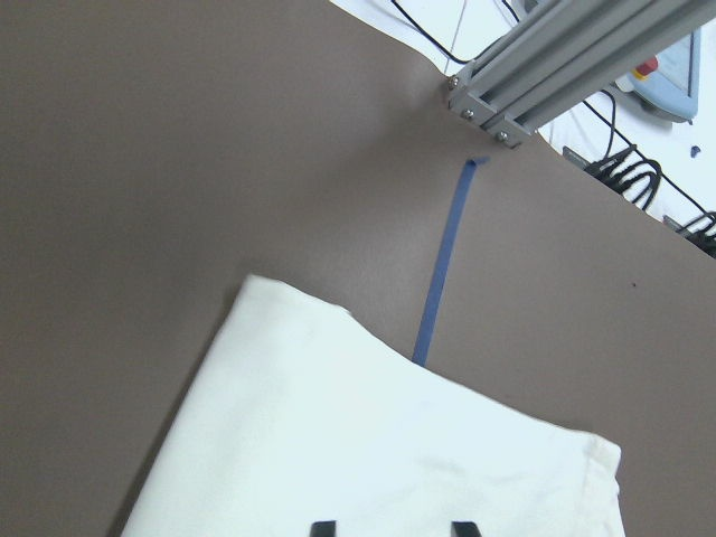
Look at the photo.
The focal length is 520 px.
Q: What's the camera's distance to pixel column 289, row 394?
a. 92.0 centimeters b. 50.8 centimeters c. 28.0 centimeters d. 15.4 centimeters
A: c
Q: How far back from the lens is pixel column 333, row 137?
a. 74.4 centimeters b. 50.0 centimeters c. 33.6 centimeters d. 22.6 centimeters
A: c
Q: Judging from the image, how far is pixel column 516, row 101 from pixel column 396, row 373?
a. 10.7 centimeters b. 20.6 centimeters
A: b
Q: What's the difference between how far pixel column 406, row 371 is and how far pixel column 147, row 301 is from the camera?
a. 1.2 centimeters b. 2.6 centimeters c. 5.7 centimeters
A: c
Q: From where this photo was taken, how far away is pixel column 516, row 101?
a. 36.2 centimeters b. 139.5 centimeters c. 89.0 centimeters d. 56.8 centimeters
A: a
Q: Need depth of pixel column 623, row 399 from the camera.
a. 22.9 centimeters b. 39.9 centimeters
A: b
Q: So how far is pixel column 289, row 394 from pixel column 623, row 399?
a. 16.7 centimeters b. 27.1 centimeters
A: b
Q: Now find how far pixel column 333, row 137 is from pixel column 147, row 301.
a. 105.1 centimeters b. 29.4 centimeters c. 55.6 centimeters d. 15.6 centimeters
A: d
